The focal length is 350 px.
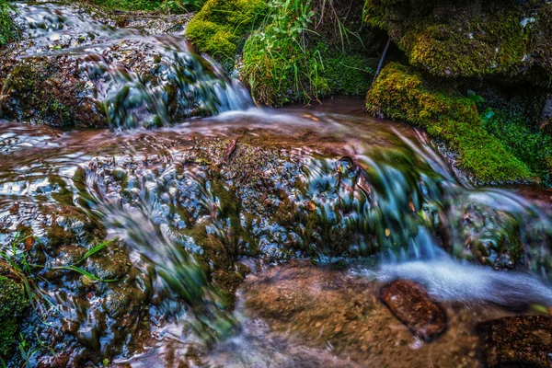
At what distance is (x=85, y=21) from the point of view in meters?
5.22

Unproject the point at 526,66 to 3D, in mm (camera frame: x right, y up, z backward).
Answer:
(2613, 1223, -3627)

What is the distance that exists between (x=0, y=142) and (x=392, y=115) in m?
4.05

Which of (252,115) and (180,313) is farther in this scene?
(252,115)

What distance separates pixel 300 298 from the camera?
2.50 meters

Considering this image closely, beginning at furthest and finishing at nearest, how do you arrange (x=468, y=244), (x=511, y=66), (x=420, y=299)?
(x=511, y=66)
(x=468, y=244)
(x=420, y=299)

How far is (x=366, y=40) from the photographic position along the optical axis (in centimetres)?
499

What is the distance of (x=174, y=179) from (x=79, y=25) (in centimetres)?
384

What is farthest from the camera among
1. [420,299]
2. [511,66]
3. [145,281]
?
[511,66]

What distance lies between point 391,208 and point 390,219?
99 mm

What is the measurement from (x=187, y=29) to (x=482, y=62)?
13.1 feet

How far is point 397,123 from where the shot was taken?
400 centimetres

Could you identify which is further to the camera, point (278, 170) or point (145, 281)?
point (278, 170)

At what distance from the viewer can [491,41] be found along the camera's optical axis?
11.8 ft

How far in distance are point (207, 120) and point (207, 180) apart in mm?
1537

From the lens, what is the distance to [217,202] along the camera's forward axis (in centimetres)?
281

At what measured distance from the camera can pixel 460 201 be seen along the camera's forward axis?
323 centimetres

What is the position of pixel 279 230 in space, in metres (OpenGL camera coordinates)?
(0.03, -0.38, -2.86)

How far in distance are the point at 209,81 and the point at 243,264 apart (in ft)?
9.14

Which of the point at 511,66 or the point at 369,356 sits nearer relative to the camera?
the point at 369,356

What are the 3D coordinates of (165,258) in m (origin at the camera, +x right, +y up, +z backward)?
(-0.74, -0.49, -2.31)

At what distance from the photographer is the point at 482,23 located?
3.59 m

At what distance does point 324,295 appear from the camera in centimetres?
254
